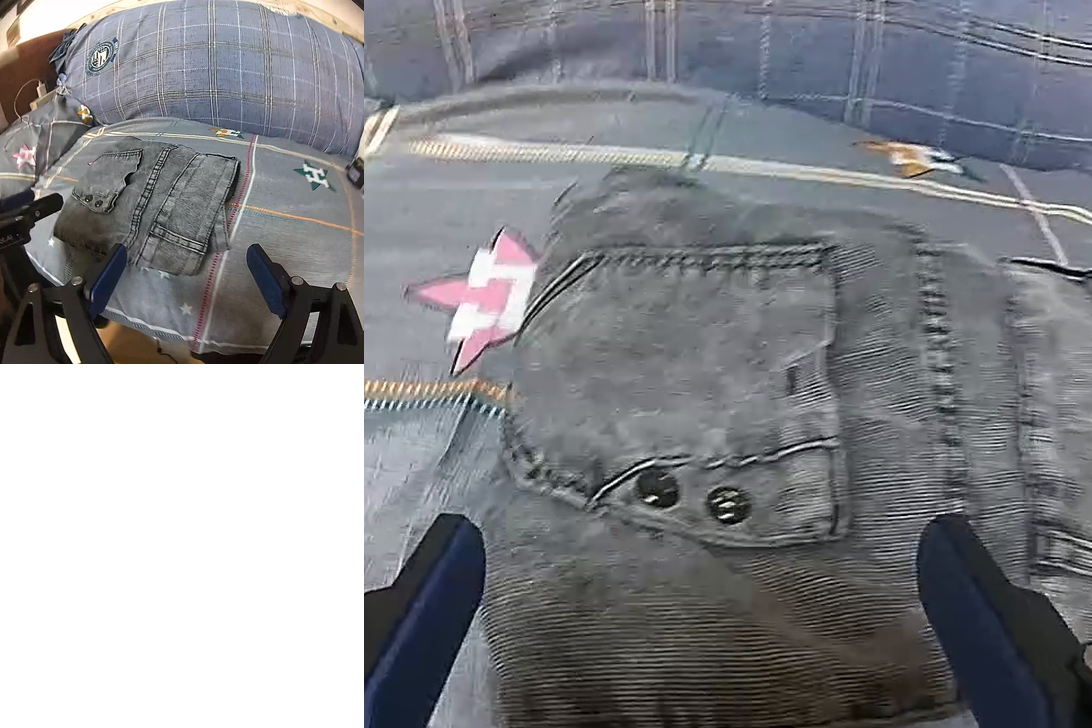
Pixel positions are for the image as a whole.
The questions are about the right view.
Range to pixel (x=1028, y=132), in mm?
517 mm
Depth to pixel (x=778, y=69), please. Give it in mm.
477 mm
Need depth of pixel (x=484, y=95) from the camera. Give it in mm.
442 mm
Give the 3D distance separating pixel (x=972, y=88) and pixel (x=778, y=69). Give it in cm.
16.1 cm
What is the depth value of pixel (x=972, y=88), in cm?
49.2 cm
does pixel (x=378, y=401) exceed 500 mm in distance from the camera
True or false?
false
